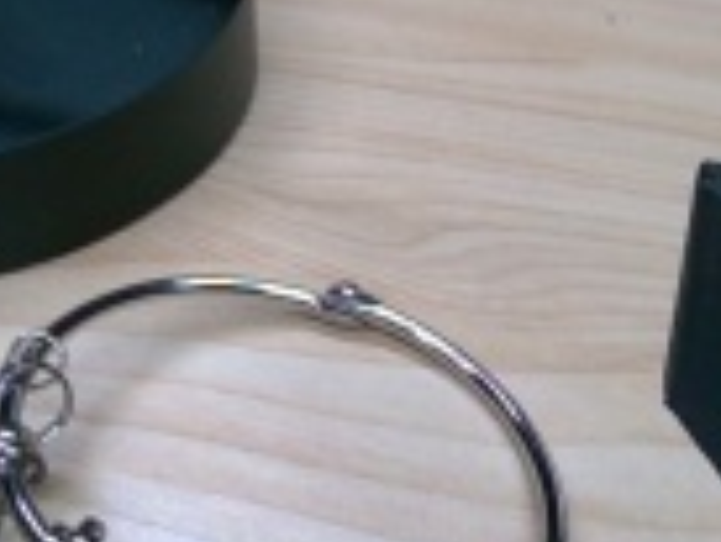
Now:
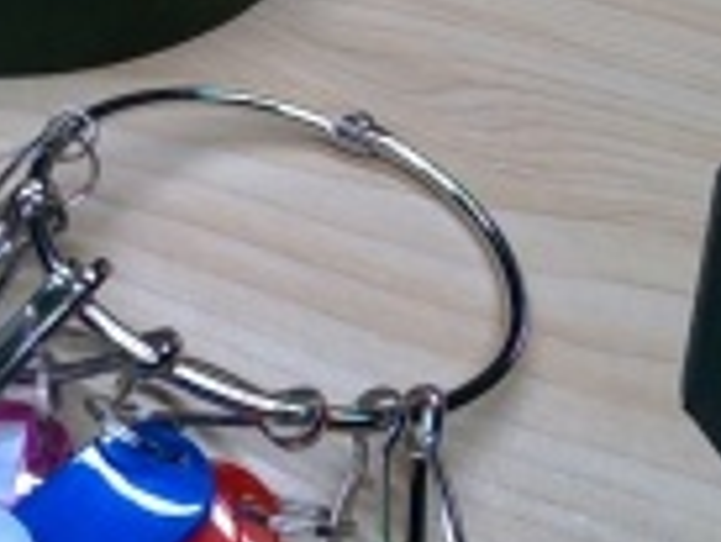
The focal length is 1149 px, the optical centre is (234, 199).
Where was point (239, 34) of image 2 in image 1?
[201, 200]
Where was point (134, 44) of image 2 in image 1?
[93, 227]
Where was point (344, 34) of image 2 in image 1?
[312, 186]
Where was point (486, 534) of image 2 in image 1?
out of view
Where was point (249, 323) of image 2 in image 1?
out of view
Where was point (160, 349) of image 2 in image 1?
out of view
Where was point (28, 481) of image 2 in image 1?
out of view
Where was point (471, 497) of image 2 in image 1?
out of view
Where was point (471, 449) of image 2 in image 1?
out of view
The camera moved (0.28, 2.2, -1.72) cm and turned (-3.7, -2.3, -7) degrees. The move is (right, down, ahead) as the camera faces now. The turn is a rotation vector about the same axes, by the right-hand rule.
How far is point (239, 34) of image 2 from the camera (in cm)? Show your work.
Same point in image 1: (201, 200)
Lens distortion: small
Corrected for the turn = (201, 200) rotated by (3.7, 2.3, 7) degrees = (252, 125)
Disparity in y = 125 - 34 = 91 px
Pixels from centre = 125 - 199 = -74 px
Depth = (focal length * move down - pixels from centre * move ahead) / disparity = (1149 * 2.2 - (-74) * (-1.72)) / 91 = (2527.8 - 127.28) / 91 = 2400.52 / 91 = 26.4 cm
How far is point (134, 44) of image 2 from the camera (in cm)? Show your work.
Same point in image 1: (93, 227)
Lens distortion: small
Corrected for the turn = (93, 227) rotated by (3.7, 2.3, 7) degrees = (142, 138)
Disparity in y = 138 - 44 = 94 px
Pixels from centre = 138 - 199 = -61 px
Depth = (focal length * move down - pixels from centre * move ahead) / disparity = (1149 * 2.2 - (-61) * (-1.72)) / 94 = (2527.8 - 104.92) / 94 = 2422.88 / 94 = 25.8 cm
